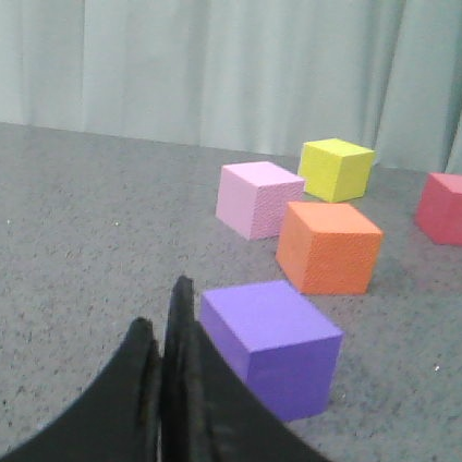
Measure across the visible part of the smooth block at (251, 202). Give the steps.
Real size ≈ 8.5 cm
Edge pixels: (237, 231), (272, 162)
Apparent size = √((272 − 237)² + (231 − 162)²) = 77 px
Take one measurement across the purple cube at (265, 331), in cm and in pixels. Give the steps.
Real size ≈ 8.6 cm
Edge pixels: (223, 289), (328, 394)
Apparent size = √((328 − 223)² + (394 − 289)²) = 148 px
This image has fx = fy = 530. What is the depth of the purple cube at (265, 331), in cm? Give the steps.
Distance from the camera = focal length × real size / apparent size = 530 × 8.6 / 148 = 30.8 cm
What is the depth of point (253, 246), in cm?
52.1
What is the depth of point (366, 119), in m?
0.783
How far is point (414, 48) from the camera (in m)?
0.722
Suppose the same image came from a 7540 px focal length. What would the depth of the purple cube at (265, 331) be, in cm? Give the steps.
Distance from the camera = focal length × real size / apparent size = 7540 × 8.6 / 148 = 438.1 cm
